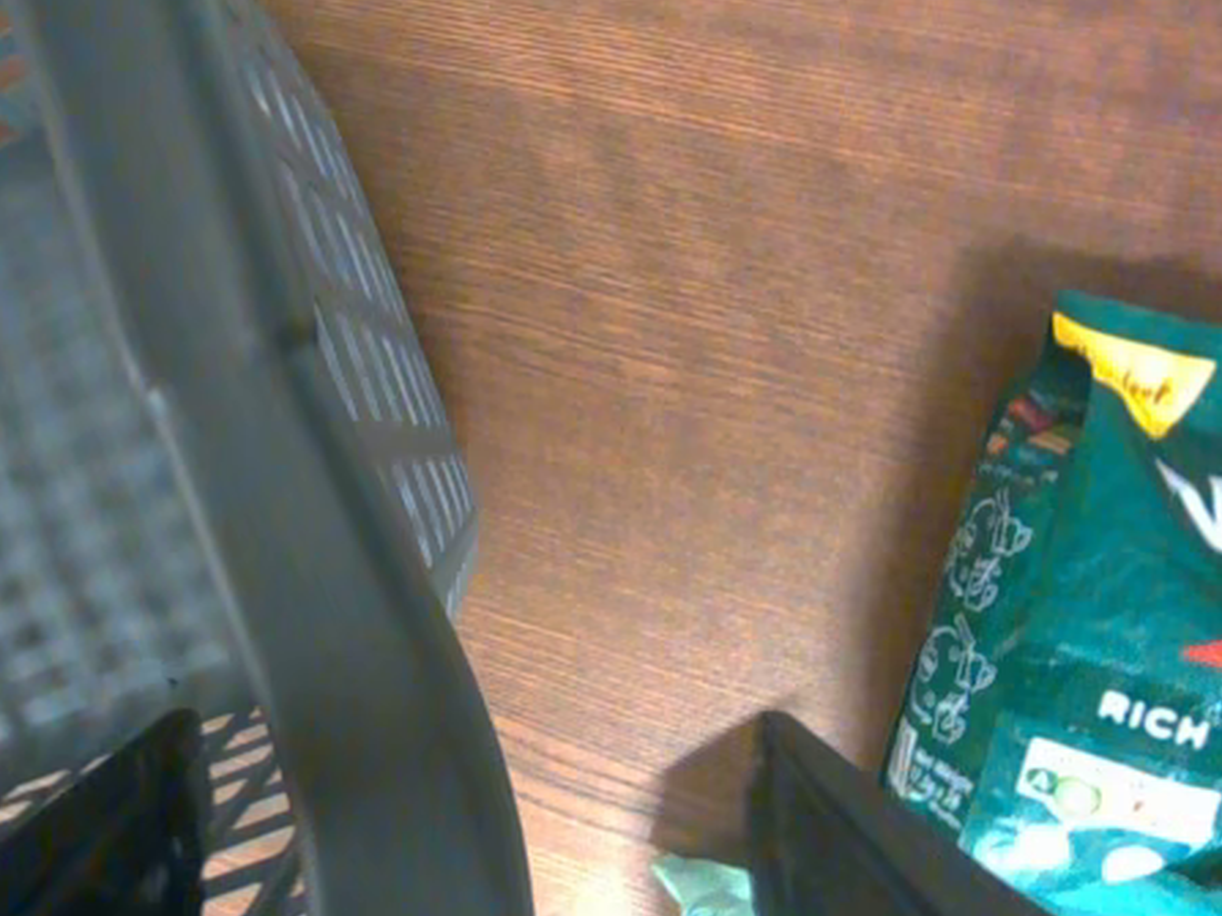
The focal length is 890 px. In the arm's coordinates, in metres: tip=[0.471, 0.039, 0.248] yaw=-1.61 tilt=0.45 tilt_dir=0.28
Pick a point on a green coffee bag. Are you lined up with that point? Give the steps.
Green coffee bag: at (1146, 622)
Where the gripper would land: (581, 518)
Gap right in the image ≈ 0.163 m
Gap up in the image ≈ -0.019 m
Image right, in the arm's axes = (cos(yaw), sin(yaw)) = (cos(-1.61), sin(-1.61)) = (-0.039, -0.999)
Image up, in the arm's axes = (-sin(yaw), cos(yaw)) = (0.999, -0.039)
Move = gap right · image right + gap up · image up = 0.163 · (-0.039, -0.999) + (-0.019) · (0.999, -0.039) = (-0.025, -0.162) m
New position = tip + move = (0.471, 0.039) + (-0.025, -0.162) = (0.446, -0.123) m
Length of the move = √((-0.025)² + (-0.162)²) = 0.164 m
Lined up (within 0.02 m)? 0.164 ≥ 0.02, so no
